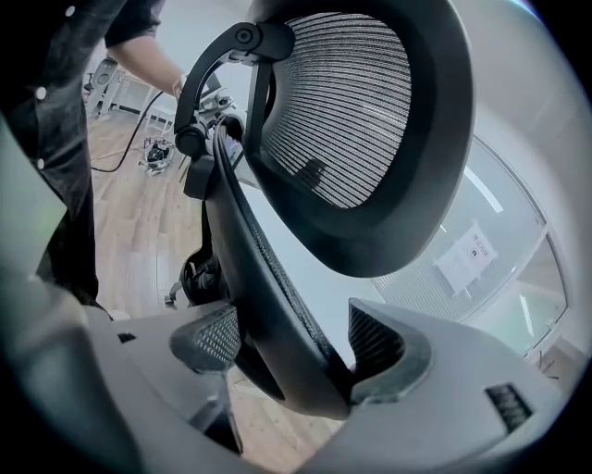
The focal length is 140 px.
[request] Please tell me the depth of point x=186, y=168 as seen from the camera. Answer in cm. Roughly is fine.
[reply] about 133 centimeters
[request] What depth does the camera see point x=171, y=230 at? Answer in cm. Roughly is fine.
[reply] about 88 centimeters
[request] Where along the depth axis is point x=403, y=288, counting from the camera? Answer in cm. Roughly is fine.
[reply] about 91 centimeters
